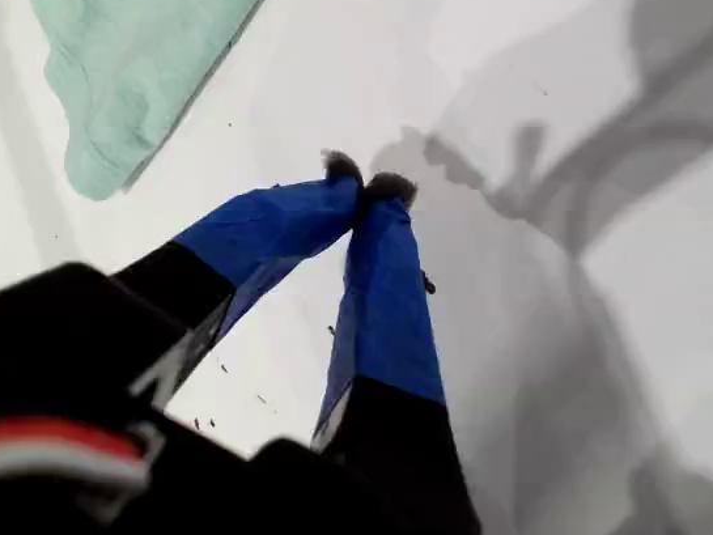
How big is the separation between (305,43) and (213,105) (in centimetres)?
4.8

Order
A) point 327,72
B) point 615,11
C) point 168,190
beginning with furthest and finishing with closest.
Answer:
point 168,190 > point 327,72 > point 615,11

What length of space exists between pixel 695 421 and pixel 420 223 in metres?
0.08

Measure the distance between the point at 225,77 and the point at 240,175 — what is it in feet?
0.10

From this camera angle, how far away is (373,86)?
17.0 cm

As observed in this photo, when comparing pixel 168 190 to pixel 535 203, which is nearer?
pixel 535 203

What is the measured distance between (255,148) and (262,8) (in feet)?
0.14

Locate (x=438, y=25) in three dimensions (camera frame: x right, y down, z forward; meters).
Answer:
(0.020, -0.058, 0.153)

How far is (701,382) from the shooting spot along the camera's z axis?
0.441 ft

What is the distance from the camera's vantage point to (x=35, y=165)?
1.081 ft

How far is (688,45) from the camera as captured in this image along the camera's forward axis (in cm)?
12.0

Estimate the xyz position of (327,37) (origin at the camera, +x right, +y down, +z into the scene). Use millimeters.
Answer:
(-8, -64, 177)

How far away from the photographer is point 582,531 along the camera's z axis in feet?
0.53

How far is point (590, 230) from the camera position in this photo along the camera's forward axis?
14.1 cm

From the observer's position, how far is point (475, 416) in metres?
0.17

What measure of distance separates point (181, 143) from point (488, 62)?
128mm

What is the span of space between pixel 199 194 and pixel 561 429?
14.7cm

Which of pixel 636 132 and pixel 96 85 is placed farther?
pixel 96 85

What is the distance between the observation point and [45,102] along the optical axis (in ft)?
1.01

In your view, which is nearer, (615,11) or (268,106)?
(615,11)

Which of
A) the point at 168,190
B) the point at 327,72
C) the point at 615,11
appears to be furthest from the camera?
the point at 168,190

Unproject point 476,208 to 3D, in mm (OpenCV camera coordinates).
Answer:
(30, -15, 159)

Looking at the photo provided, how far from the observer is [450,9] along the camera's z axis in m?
0.15
